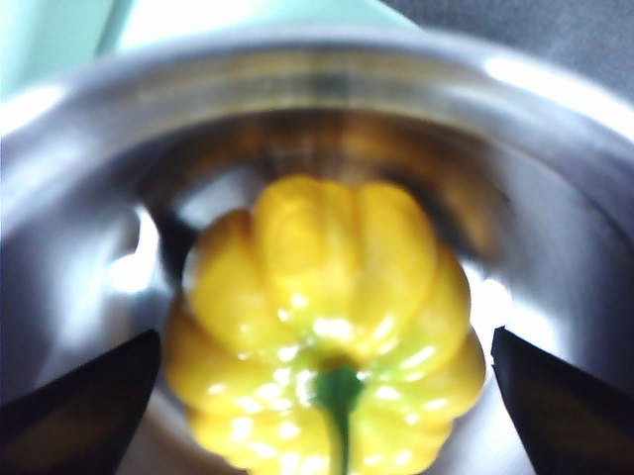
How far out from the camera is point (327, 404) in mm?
99

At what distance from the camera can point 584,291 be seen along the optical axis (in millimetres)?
161

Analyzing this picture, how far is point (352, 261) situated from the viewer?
0.322 feet

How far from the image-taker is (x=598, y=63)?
181 mm

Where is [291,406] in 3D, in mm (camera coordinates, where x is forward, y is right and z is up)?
(102, -8, -39)

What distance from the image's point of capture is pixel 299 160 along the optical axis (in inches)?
6.03

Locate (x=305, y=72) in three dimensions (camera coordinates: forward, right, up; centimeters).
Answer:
(14.9, -0.6, 5.4)

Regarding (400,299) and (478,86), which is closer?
(400,299)

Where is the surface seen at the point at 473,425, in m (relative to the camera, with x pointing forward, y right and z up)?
(0.183, 0.060, -0.077)

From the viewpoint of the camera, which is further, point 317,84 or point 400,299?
point 317,84

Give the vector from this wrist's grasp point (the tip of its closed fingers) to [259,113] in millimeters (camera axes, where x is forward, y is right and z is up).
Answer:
(24, -23, 70)

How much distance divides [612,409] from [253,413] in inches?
2.83

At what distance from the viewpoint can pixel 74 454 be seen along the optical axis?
88mm

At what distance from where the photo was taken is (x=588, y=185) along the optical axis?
0.504 feet

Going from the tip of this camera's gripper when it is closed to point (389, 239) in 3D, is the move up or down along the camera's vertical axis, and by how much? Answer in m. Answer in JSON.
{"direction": "up", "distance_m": 0.029}

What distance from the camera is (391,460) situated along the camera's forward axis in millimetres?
105

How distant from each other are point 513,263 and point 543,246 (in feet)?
0.040

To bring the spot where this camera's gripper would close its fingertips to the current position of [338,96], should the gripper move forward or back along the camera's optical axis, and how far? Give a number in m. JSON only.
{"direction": "forward", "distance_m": 0.027}

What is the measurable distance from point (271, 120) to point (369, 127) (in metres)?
0.033

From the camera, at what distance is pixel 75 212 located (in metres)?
0.150

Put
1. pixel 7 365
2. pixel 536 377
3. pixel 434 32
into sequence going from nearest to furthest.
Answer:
pixel 536 377
pixel 7 365
pixel 434 32

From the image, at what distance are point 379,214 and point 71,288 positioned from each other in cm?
11.1

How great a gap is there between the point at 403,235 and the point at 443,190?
0.212 ft

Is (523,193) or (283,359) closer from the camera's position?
(283,359)

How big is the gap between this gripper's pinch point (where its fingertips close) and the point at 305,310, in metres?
0.031

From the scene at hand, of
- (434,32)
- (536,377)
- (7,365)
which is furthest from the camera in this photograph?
(434,32)

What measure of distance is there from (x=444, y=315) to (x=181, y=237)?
97mm
